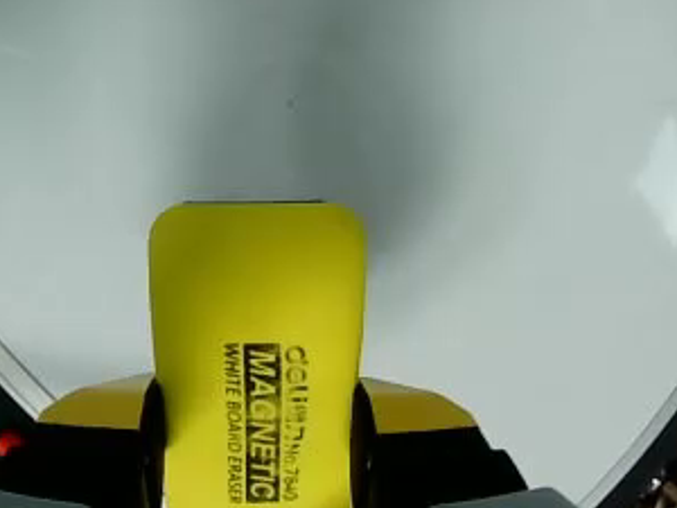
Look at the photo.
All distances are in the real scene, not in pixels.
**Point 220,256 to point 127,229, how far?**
8.6 centimeters

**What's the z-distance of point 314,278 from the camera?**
10.7 centimeters

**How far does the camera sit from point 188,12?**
16.1 centimeters

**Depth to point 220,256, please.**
10.4 centimeters

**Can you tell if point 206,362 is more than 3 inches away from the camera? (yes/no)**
Yes

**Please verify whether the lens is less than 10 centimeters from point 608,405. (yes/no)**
No

